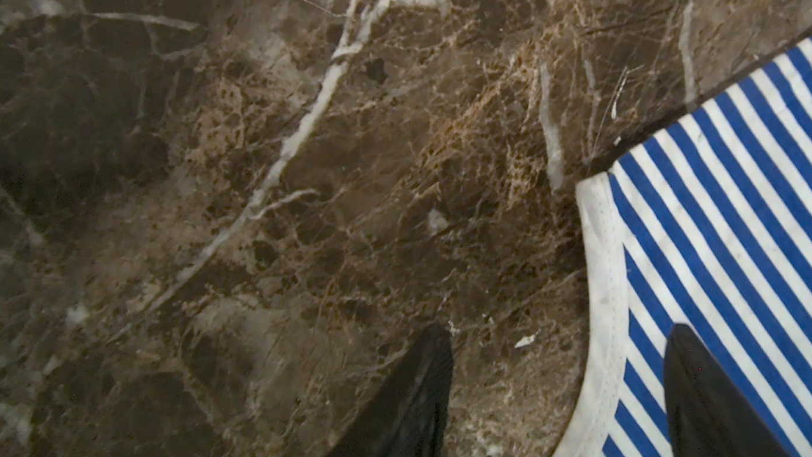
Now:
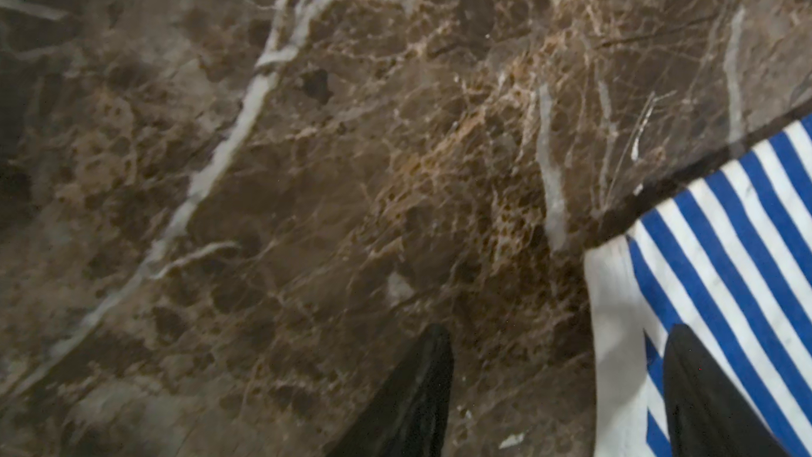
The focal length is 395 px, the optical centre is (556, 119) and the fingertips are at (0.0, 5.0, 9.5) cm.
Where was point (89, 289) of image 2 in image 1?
[207, 228]
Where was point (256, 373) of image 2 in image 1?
[328, 290]
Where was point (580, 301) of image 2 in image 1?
[575, 228]
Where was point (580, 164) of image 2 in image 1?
[573, 123]
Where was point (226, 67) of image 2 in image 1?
[310, 59]
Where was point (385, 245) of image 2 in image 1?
[426, 189]
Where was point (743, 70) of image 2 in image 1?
[693, 47]
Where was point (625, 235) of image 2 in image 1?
[606, 172]
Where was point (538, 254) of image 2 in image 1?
[542, 192]
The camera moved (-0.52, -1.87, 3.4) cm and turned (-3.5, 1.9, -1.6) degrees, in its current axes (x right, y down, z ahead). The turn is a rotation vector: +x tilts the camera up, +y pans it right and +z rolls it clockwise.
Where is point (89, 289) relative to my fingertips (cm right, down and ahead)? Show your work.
In image 1: (207, 228)
Lens distortion: small
Corrected for the turn = (207, 228) rotated by (3.5, -1.9, 1.6) degrees = (186, 195)
Shift in x = 186 − 89 = 97 px
Pixels from centre = 186 − 556 = -370 px
Depth = (focal length × move right − pixels from centre × move ahead) ÷ shift = (395 × (-0.52) − (-370) × 3.4) ÷ 97 = (-205.4 − (-1258)) ÷ 97 = 1052.6 ÷ 97 = 10.9 cm
Right of the camera ≈ -13.0 cm
Down from the camera ≈ 4.4 cm
Offset = (right, down, depth) − fingertips = (-13.0, 4.4, 10.9) − (0.0, 5.0, 9.5) = (-13.0, -0.6, 1.4) cm
Would closing now pinch that exact spot? no
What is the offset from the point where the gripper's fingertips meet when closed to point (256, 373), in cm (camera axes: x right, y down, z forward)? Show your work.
In image 1: (328, 290)
Lens distortion: small
Corrected for the turn = (328, 290) rotated by (3.5, -1.9, 1.6) degrees = (312, 259)
Shift in y = 259 − 373 = -114 px
Pixels from centre = 259 − 119 = 140 px
Depth = (focal length × move down − pixels from centre × move ahead) ÷ shift = (395 × (-1.87) − 140 × 3.4) ÷ (-114) = (-738.65 − 476) ÷ (-114) = -1214.65 ÷ (-114) = 10.7 cm
Right of the camera ≈ -8.2 cm
Down from the camera ≈ 6.5 cm
Offset = (right, down, depth) − fingertips = (-8.2, 6.5, 10.7) − (0.0, 5.0, 9.5) = (-8.2, 1.5, 1.2) cm
Would closing now pinch that exact spot? no
